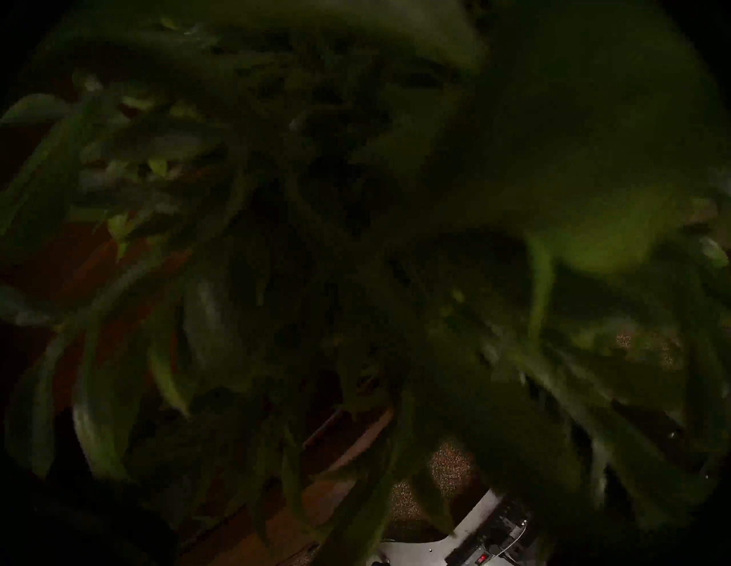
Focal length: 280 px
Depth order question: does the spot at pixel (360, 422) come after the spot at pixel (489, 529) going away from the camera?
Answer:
nope
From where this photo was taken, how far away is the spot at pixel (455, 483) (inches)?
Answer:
27.1 inches
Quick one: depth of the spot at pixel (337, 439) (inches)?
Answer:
5.0 inches
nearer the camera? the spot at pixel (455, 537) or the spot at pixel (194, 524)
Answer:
the spot at pixel (194, 524)
